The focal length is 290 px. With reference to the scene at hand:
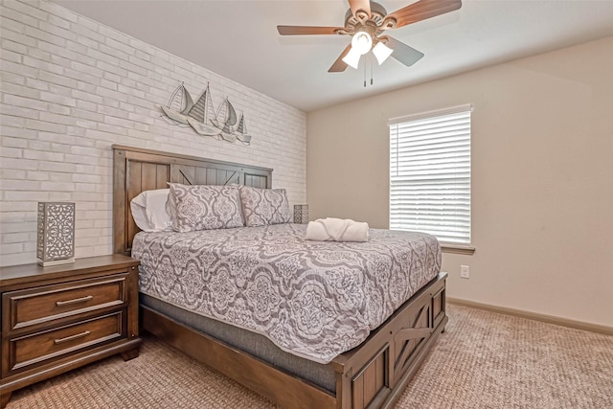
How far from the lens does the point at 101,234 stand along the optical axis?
7.81ft

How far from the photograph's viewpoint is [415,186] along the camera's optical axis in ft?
11.6

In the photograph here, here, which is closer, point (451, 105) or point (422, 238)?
point (422, 238)

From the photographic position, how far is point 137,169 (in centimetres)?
259

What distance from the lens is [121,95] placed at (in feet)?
8.19

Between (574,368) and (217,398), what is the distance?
2.32 meters

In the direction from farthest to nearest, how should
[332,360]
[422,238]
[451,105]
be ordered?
1. [451,105]
2. [422,238]
3. [332,360]

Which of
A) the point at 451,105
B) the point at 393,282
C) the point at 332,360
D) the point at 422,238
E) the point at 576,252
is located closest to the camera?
the point at 332,360

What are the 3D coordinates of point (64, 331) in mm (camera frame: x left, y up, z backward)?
(1472, -775, -1762)

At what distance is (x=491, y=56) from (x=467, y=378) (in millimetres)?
2854

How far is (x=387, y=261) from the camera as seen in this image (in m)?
1.49

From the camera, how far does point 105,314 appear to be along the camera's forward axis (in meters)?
1.93

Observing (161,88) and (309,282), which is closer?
(309,282)

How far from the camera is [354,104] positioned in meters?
4.06

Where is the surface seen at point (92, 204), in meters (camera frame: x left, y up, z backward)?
(1.73, 0.00, -2.33)

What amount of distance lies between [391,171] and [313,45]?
5.93 ft

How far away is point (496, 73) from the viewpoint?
9.86 ft

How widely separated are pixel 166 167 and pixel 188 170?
0.23m

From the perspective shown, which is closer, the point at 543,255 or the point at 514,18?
the point at 514,18

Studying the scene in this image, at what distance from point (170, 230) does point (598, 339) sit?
12.0 feet

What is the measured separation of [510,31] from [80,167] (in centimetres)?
365

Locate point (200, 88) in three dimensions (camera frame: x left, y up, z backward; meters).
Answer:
(1.14, 1.25, -3.13)

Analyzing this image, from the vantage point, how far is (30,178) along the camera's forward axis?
204 cm
